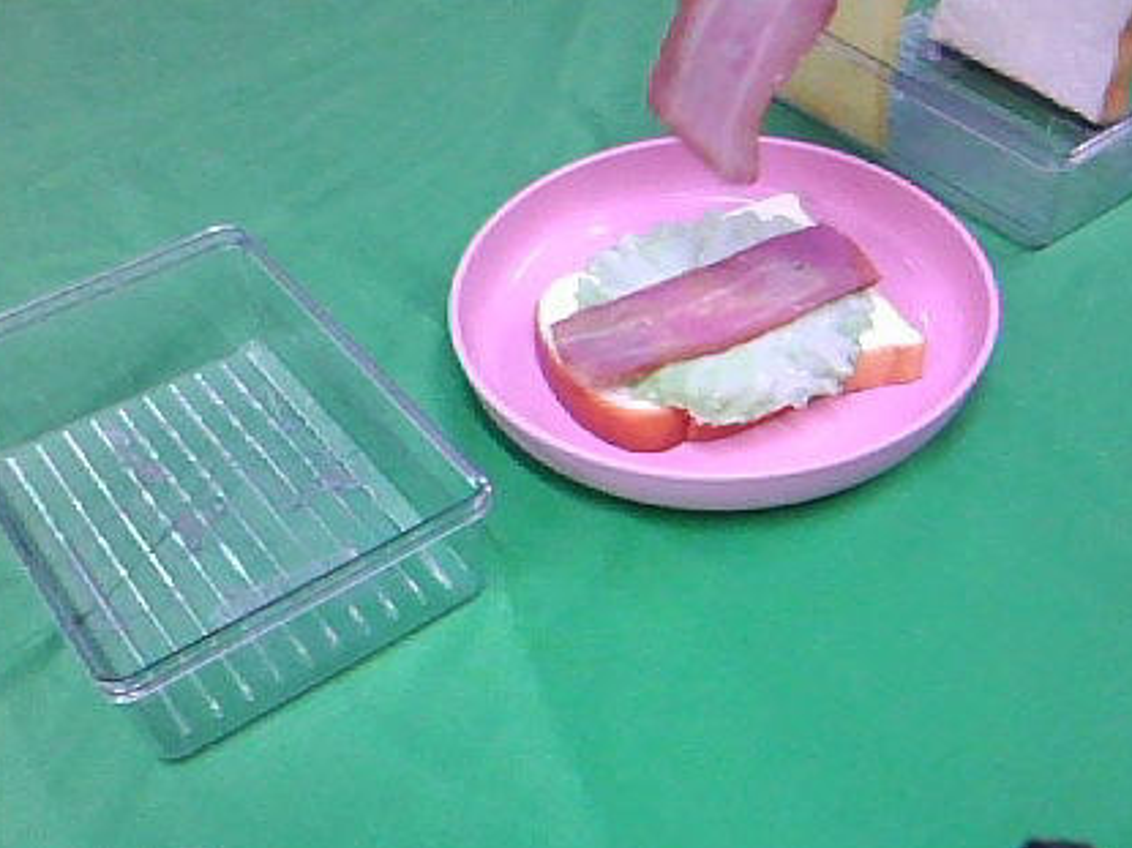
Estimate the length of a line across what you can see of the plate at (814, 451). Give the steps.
Actual size: about 20.7 cm
Opposite edges: (451, 323), (996, 323)
Size in pixels = 996 - 451 = 545 px
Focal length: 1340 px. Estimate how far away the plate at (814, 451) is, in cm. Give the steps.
Distance = focal length * actual size / size in pixels = 1340 * 20.7 / 545 = 50.9 cm
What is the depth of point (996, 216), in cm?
58.9
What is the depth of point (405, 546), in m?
0.423
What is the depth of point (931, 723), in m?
0.427
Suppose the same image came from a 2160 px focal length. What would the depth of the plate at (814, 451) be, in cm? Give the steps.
Distance = focal length * actual size / size in pixels = 2160 * 20.7 / 545 = 82.0 cm
